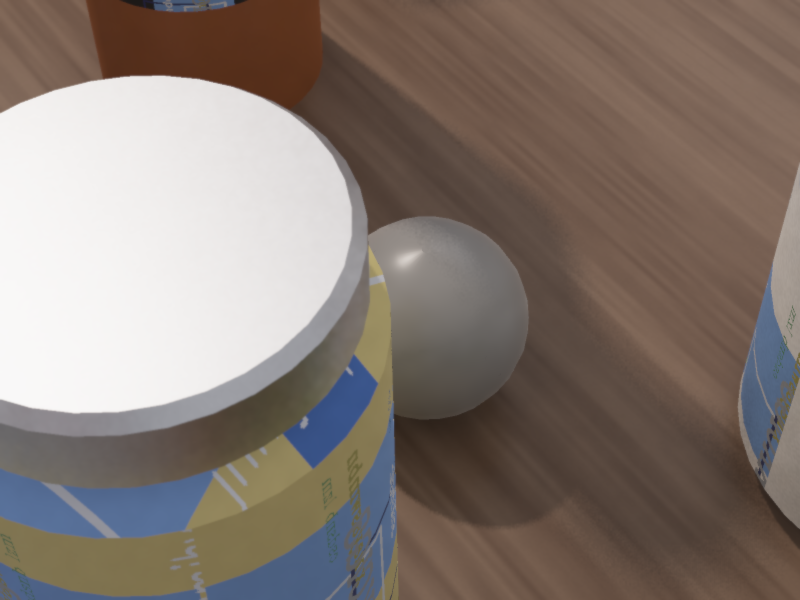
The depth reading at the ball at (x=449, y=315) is 287 mm.
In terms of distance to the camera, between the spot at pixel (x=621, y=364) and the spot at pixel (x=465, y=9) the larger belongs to the spot at pixel (x=465, y=9).
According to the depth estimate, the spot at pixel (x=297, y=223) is 189 mm from the camera.
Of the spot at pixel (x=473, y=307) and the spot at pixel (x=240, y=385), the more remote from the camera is the spot at pixel (x=473, y=307).
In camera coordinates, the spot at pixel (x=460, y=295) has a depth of 288 mm.
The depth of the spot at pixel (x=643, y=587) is 290 mm.
